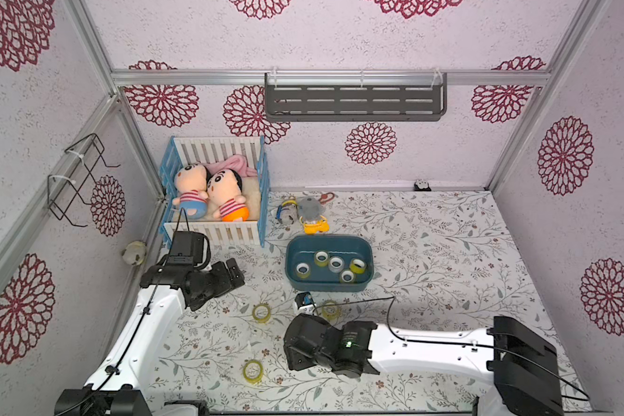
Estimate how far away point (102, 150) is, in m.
0.883
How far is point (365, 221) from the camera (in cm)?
116.1
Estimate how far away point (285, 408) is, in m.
0.803
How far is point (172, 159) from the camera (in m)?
1.107
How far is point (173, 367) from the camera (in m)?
0.854
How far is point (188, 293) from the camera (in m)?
0.599
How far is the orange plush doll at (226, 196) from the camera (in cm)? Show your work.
Opposite edges: (219, 170), (232, 221)
Actual size ≈ 15.7 cm
Apparent size = √((232 − 219)² + (221 − 170)²) = 53 px
Focal length ≈ 350 px
Depth = focal length × actual size ÷ apparent size = 350 × 15.7 ÷ 53 = 103.7 cm
